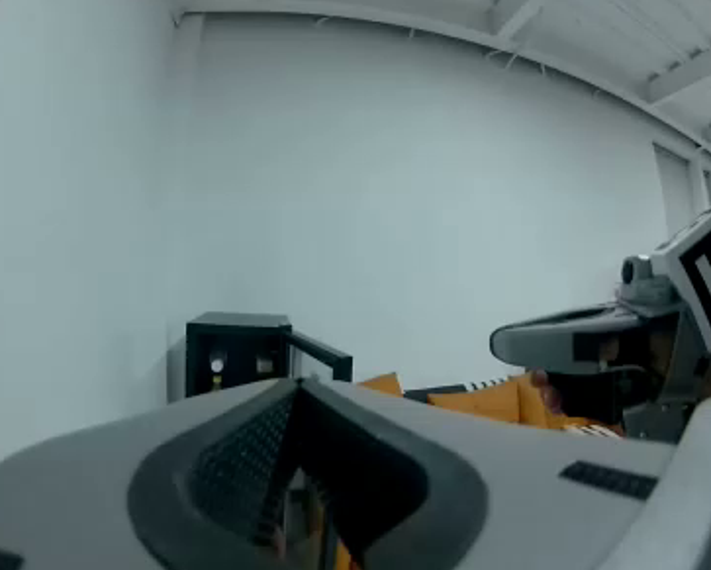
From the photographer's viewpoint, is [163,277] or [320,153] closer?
[163,277]

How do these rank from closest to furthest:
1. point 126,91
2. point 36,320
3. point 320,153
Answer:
1. point 36,320
2. point 126,91
3. point 320,153

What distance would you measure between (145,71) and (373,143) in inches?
47.66

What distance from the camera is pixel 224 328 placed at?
98.8 cm

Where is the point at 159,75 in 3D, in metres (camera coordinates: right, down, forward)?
(-0.959, -1.054, 1.039)

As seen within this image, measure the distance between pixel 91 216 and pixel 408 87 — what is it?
5.730 feet

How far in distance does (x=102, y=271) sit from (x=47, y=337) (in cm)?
35.5

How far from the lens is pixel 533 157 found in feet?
5.773

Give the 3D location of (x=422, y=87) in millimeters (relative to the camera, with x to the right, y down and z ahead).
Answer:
(445, -1155, 1542)

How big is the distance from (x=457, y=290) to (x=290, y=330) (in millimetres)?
982

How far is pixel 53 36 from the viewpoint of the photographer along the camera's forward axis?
0.358 m

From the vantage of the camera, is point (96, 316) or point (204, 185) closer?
point (96, 316)

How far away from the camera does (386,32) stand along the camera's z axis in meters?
1.478

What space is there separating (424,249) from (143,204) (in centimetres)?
142.3

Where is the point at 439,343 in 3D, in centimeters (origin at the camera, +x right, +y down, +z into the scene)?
(44.7, 31.4, 159.8)

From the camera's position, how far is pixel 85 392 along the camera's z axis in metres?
0.756

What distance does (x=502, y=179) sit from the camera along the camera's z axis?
168.8 cm

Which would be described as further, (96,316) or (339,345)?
(339,345)

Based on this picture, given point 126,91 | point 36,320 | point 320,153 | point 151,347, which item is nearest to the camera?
point 36,320

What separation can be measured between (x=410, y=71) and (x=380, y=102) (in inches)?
13.01

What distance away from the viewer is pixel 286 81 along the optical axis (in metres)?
1.333

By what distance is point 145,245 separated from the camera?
1130 millimetres

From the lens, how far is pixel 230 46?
1.231 meters
